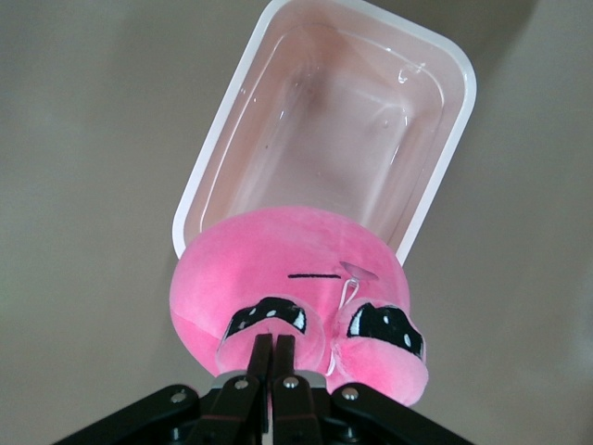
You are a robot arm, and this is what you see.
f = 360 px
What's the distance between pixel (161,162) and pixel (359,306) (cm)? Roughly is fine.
That's roughly 42cm.
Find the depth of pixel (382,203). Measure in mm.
497mm or so.
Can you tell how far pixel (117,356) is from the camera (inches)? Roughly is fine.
It's 21in away.
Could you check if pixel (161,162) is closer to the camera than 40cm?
no
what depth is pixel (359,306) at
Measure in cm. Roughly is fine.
About 18cm.
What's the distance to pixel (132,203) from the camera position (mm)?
About 514mm.
